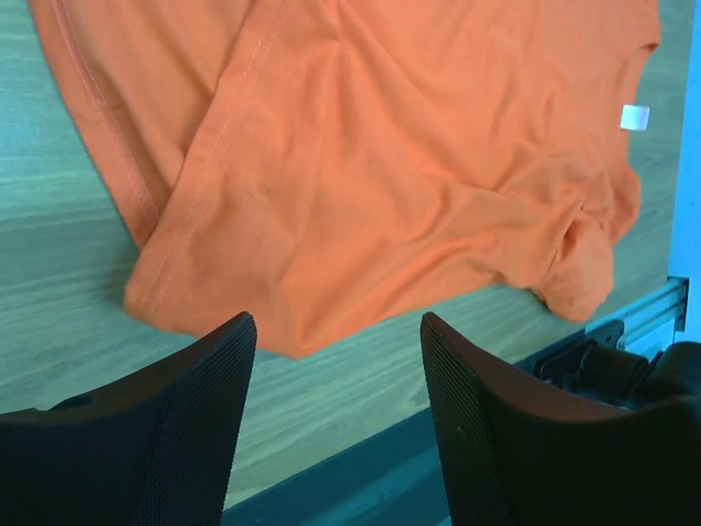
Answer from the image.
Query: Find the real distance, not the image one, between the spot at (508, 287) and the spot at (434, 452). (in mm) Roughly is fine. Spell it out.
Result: one hundred seventy millimetres
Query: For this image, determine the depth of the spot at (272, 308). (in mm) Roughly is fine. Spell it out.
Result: two hundred fifty-five millimetres
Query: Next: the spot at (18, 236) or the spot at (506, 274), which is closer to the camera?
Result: the spot at (18, 236)
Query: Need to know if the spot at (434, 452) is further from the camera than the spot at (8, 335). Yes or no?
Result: yes
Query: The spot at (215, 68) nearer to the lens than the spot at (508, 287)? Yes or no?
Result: yes
